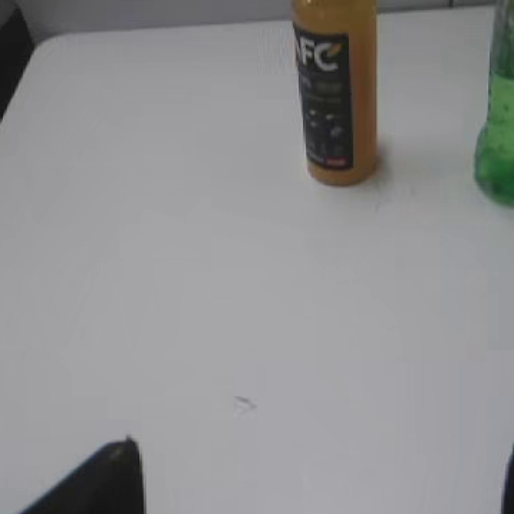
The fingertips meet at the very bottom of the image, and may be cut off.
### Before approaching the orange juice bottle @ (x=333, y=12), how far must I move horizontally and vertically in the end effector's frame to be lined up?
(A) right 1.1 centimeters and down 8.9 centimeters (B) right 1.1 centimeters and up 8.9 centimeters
B

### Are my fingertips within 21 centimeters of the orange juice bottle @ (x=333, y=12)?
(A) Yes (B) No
B

